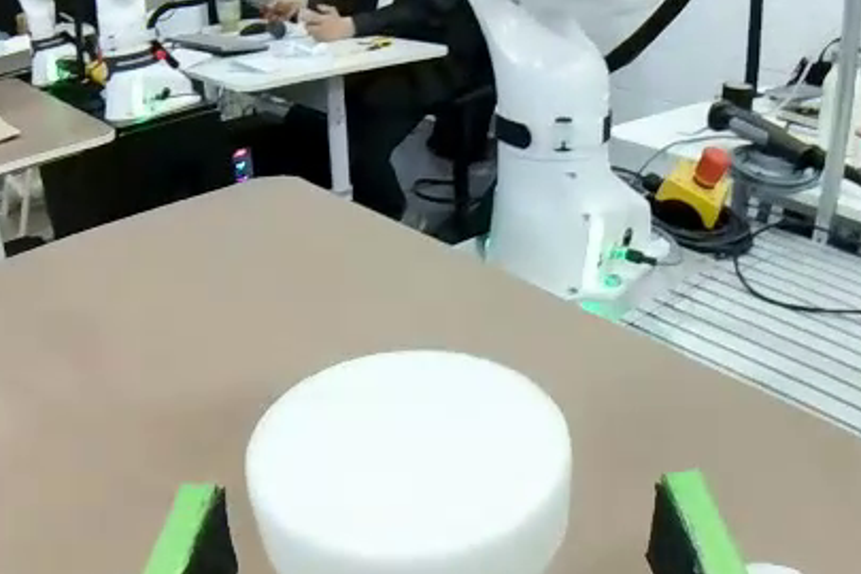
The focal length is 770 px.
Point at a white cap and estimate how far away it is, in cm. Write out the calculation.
Pixel: (407, 470)
Edge pixels: (254, 503), (568, 468)
Size in the image = √((568 - 254)² + (503 - 468)²) = 316 px
Physical size ≈ 4.9 cm
Depth = focal length × physical size / size in the image = 770 × 4.9 / 316 = 11.9 cm
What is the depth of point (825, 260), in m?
0.86
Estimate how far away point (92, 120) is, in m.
1.54
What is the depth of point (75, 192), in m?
1.76
